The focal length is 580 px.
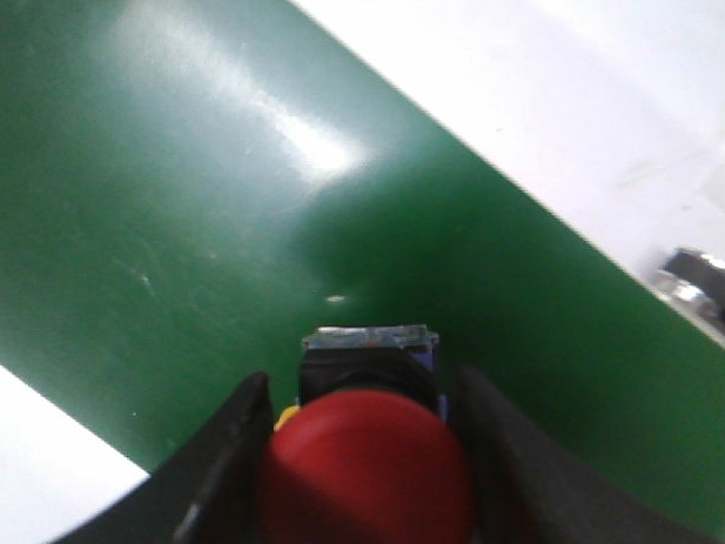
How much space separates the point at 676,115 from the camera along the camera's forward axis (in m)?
0.250

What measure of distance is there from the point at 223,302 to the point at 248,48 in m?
0.079

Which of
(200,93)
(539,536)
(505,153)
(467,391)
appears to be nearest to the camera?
(539,536)

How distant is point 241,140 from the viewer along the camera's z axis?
0.585 feet

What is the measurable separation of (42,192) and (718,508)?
0.239 m

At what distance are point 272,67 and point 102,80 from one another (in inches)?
2.05

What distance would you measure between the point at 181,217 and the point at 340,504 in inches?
4.66

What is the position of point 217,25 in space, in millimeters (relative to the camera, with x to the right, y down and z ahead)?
(-44, -75, 174)

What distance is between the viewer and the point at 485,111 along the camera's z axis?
24.8 centimetres

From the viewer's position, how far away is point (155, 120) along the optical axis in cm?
17.8

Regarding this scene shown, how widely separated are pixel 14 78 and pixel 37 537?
208mm

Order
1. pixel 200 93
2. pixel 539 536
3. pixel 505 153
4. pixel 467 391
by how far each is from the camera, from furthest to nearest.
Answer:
pixel 505 153, pixel 200 93, pixel 467 391, pixel 539 536

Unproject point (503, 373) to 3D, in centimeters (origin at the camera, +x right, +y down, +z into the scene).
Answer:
(4.5, 3.2, 18.7)

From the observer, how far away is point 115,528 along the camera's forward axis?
66 millimetres

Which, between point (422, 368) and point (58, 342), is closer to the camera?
point (422, 368)

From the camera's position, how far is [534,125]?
0.249m

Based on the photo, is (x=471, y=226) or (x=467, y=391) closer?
(x=467, y=391)

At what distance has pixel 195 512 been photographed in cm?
6.9

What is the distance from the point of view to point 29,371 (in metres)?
0.187

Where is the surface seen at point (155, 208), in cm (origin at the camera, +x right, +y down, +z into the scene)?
(-6.5, -2.0, 18.1)

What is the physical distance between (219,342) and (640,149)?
0.193 meters

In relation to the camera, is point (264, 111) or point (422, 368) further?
point (264, 111)

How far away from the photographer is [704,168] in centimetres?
25.2
